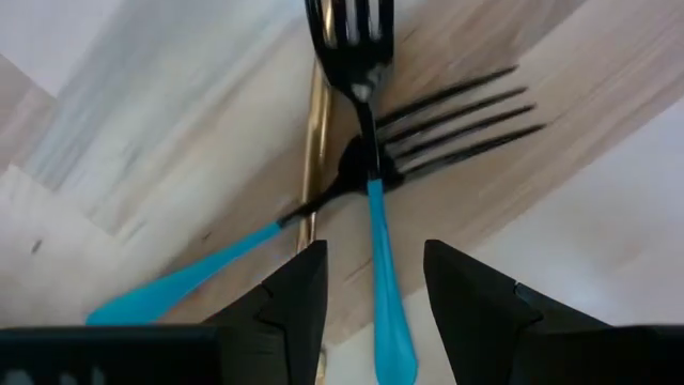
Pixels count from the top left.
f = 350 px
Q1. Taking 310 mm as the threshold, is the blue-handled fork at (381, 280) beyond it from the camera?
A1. no

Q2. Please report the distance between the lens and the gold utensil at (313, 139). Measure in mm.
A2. 109 mm

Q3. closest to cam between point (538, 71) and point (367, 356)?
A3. point (538, 71)

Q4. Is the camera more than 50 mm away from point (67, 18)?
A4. yes

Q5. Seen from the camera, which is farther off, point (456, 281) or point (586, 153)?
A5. point (586, 153)

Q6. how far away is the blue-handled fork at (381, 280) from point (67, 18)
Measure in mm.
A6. 127 mm

